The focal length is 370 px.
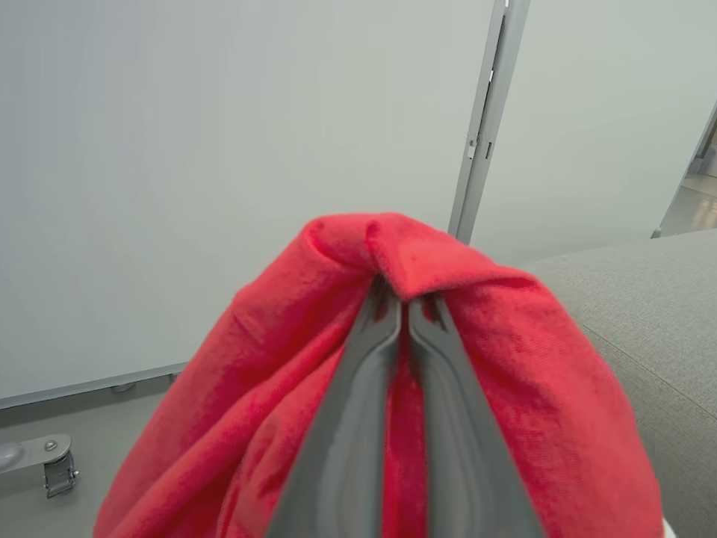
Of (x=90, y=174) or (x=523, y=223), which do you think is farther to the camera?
(x=523, y=223)

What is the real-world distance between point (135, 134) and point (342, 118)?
0.298 m

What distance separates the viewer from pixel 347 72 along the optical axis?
570 mm

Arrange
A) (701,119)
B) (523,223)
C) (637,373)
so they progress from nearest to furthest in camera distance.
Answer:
(637,373)
(523,223)
(701,119)

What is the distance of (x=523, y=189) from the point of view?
0.871m

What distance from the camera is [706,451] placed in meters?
0.344

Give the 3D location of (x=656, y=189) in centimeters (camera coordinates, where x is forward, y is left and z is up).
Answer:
(114.5, -103.5, 27.6)

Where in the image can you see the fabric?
(520, 373)

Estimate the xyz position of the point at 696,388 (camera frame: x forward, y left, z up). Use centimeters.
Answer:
(37.5, -38.6, -13.8)

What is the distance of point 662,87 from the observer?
90.9 centimetres

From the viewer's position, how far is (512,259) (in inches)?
38.51

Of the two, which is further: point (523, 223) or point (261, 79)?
point (523, 223)

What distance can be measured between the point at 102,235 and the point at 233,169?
0.205 m

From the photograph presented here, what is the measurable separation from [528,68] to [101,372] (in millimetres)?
986

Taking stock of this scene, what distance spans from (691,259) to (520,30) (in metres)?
0.564

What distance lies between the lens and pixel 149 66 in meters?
0.469

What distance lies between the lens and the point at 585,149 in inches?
35.18

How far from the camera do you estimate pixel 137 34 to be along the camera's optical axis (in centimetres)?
44.7
